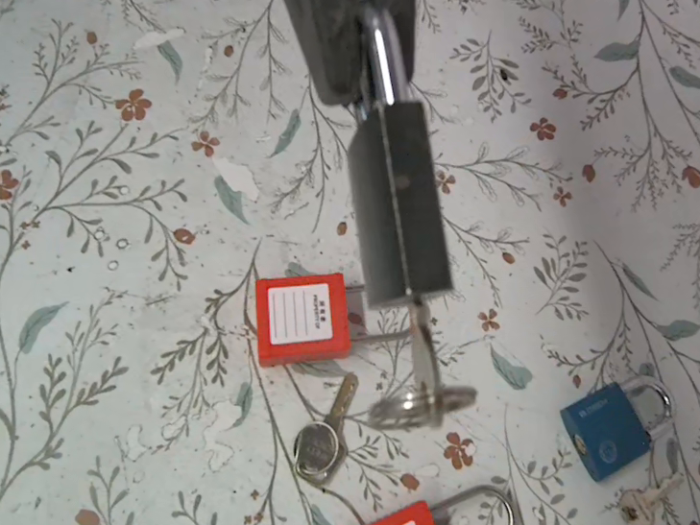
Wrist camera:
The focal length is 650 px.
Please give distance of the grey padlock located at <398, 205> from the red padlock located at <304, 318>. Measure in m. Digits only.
0.238
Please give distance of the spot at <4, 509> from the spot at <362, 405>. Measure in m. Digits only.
0.164
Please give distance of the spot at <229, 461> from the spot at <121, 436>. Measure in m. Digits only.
0.051
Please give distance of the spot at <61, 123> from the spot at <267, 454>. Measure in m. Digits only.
0.206
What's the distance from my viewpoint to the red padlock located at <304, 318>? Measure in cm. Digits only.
33.3
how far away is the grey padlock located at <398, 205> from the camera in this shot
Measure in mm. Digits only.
98
